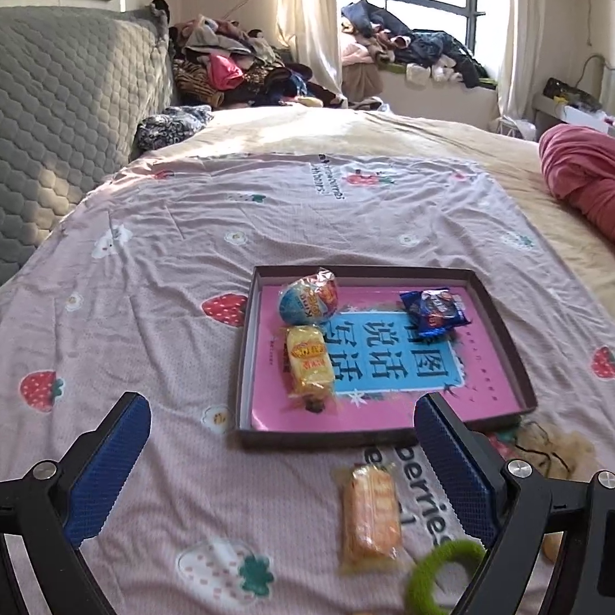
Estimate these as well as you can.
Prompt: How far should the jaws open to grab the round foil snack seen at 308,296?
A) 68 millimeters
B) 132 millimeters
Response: A

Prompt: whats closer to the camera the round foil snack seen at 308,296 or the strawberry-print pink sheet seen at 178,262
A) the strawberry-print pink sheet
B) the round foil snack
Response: B

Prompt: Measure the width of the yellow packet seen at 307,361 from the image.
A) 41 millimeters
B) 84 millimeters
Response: A

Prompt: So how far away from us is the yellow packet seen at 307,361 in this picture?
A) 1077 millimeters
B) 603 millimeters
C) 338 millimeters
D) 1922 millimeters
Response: C

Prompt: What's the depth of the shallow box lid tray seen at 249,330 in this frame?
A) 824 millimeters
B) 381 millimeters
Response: B

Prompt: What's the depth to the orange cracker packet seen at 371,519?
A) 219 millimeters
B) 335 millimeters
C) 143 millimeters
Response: A

